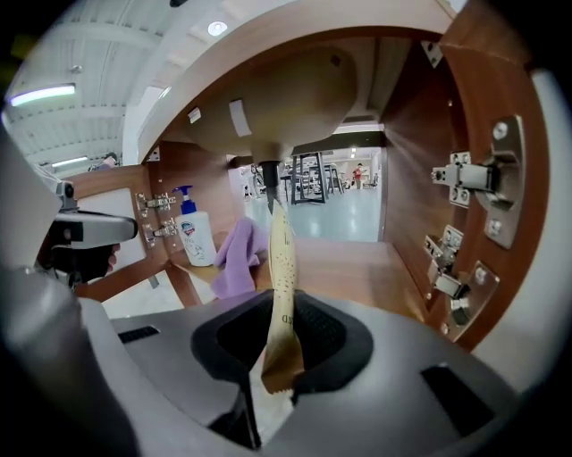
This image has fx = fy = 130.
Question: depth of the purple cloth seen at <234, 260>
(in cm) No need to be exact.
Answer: 17 cm.

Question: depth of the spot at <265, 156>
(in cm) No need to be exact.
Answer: 26 cm.

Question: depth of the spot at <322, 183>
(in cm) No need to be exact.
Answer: 164 cm.

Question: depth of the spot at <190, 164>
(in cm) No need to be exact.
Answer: 36 cm.

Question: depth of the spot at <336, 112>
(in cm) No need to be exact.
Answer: 19 cm.

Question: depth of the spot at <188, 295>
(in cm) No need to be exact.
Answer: 36 cm.

